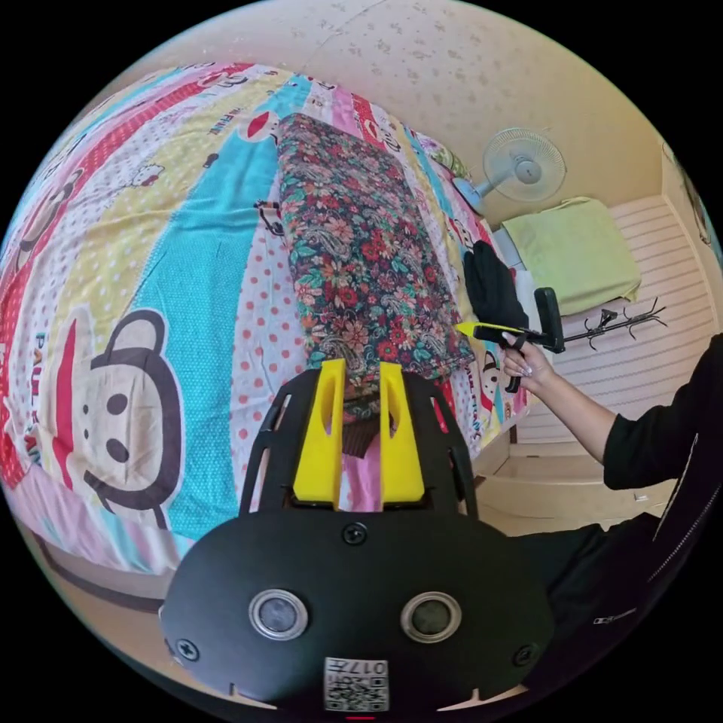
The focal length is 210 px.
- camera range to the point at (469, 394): 0.400 metres.
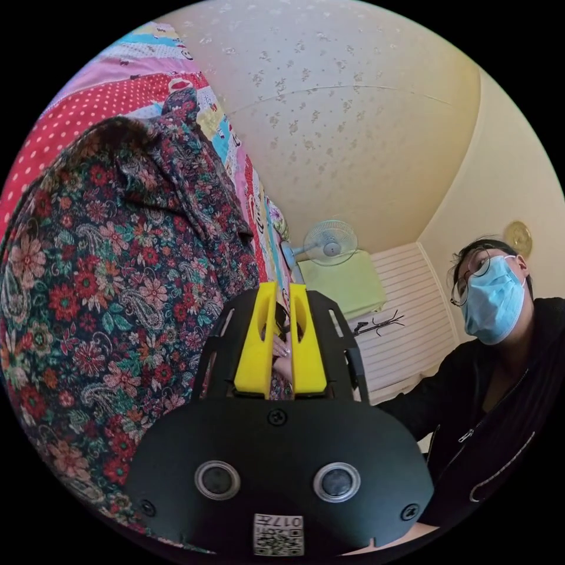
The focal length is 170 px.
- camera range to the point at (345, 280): 2.083 metres.
